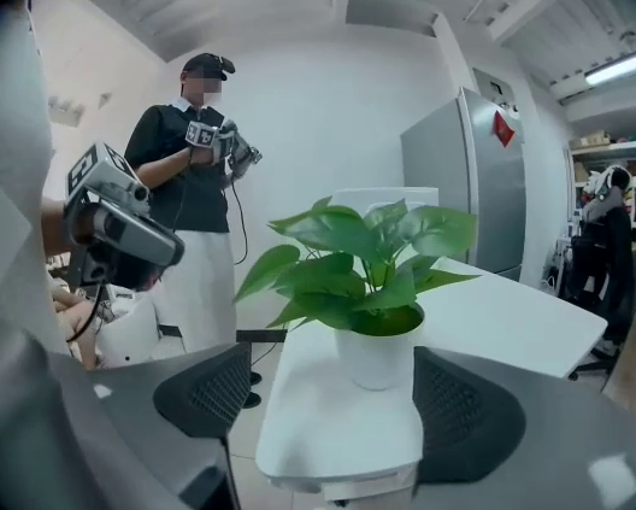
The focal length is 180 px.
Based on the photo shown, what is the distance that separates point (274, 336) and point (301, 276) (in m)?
1.448

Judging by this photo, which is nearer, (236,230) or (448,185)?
(448,185)

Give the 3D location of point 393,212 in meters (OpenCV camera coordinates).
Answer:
(0.080, -0.046, 0.186)

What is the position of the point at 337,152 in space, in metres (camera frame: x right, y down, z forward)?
(0.127, -0.685, 1.138)

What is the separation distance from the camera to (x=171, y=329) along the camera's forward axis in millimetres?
1528

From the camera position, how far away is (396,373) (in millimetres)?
163

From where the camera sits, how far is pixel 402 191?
448mm

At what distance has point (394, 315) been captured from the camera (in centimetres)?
16.8

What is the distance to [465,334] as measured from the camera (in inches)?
8.77

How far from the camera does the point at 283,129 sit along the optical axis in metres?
1.124

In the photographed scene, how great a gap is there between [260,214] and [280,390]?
116.1cm

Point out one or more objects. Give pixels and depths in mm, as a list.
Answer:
- round white pot [376, 361]: 158 mm

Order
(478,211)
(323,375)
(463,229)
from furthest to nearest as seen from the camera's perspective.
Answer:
(478,211)
(323,375)
(463,229)

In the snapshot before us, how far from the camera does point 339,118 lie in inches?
43.43

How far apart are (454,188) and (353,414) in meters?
0.933

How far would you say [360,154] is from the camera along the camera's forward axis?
1.135 m

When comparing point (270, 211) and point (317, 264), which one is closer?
point (317, 264)

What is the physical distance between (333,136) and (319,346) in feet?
4.193
